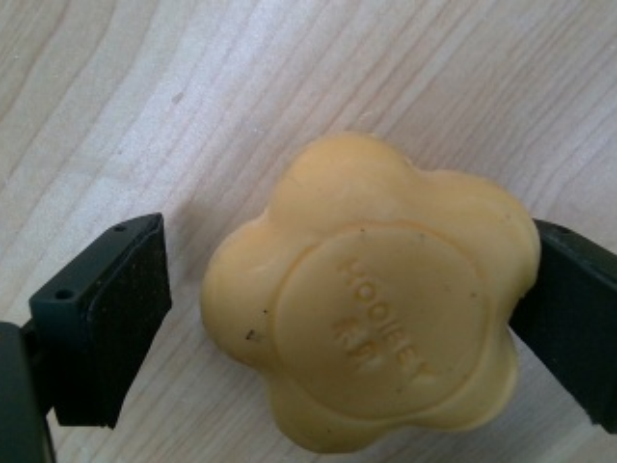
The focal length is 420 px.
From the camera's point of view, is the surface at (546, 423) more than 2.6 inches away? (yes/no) Yes
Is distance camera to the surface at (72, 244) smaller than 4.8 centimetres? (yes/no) No
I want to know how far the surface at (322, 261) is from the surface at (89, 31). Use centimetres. Estimated: 8 centimetres.
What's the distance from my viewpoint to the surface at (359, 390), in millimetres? It's 74 millimetres away.
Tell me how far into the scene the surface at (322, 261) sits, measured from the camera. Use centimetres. About 7 centimetres from the camera.
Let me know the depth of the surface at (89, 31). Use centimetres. Somewhere near 9 centimetres.
